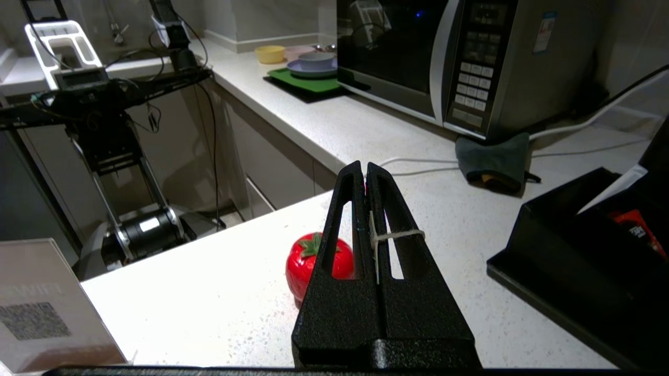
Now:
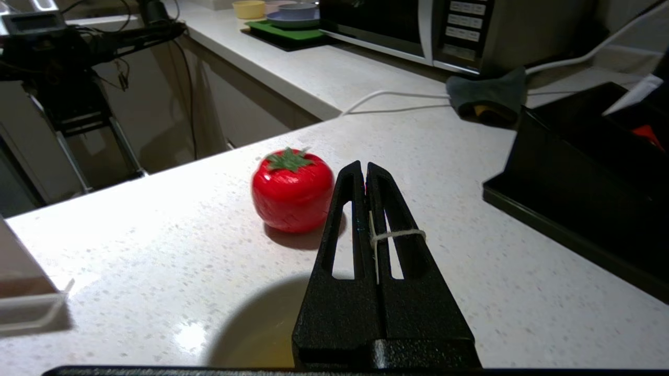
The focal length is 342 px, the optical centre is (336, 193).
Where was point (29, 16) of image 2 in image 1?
[77, 73]
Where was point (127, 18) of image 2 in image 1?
[158, 62]
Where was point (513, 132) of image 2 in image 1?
[517, 201]
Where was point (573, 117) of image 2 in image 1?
[567, 203]
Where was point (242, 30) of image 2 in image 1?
[264, 78]
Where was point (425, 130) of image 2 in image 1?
[436, 197]
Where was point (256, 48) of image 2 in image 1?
[277, 98]
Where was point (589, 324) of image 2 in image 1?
out of view
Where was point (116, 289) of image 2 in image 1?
[172, 359]
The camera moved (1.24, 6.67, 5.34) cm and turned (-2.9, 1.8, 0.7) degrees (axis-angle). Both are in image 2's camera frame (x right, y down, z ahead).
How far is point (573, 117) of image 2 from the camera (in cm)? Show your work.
Same point in image 1: (567, 203)
Lens distortion: small
With the camera's turn undone = (567, 203) rotated by (2.9, -1.8, -0.7) degrees = (552, 183)
Parallax in y = 183 - 117 = 66 px
Pixels from centre = 183 - 193 = -10 px
Depth = (focal length × move down - pixels from centre × move ahead) / parallax = (342 × 6.67 - (-10) × 5.34) / 66 = (2281.14 - (-53.4)) / 66 = 2334.54 / 66 = 35.4 cm
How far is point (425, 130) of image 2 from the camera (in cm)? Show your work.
Same point in image 1: (436, 197)
Lens distortion: small
With the camera's turn undone = (436, 197) rotated by (2.9, -1.8, -0.7) degrees = (424, 179)
Parallax in y = 179 - 130 = 49 px
Pixels from centre = 179 - 193 = -14 px
Depth = (focal length × move down - pixels from centre × move ahead) / parallax = (342 × 6.67 - (-14) × 5.34) / 49 = (2281.14 - (-74.76)) / 49 = 2355.9 / 49 = 48.1 cm
